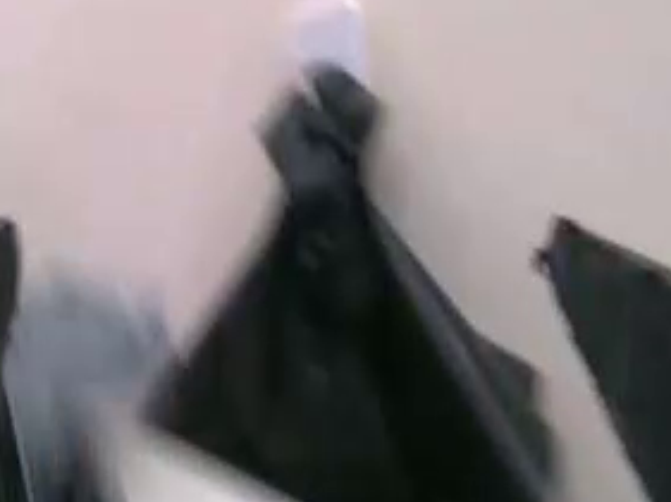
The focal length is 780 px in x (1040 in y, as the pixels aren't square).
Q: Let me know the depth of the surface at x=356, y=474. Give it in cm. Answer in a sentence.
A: The distance from the camera to the surface at x=356, y=474 is 44.4 cm.
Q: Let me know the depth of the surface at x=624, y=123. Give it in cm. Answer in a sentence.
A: The distance from the camera to the surface at x=624, y=123 is 40.5 cm.
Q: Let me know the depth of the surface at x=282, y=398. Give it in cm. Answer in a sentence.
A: The distance from the camera to the surface at x=282, y=398 is 45.9 cm.
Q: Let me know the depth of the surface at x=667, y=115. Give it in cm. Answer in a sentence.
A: The distance from the camera to the surface at x=667, y=115 is 39.7 cm.
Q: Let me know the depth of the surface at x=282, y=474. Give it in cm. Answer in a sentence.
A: The distance from the camera to the surface at x=282, y=474 is 45.8 cm.
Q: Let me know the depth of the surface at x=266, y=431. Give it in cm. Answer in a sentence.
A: The distance from the camera to the surface at x=266, y=431 is 46.0 cm.
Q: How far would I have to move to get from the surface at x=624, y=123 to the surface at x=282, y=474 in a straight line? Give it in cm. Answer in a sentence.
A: distance from the surface at x=624, y=123 to the surface at x=282, y=474 is roughly 22.9 cm
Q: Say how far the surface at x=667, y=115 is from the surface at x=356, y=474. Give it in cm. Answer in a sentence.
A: The distance separating the surface at x=667, y=115 and the surface at x=356, y=474 is roughly 20.7 cm.
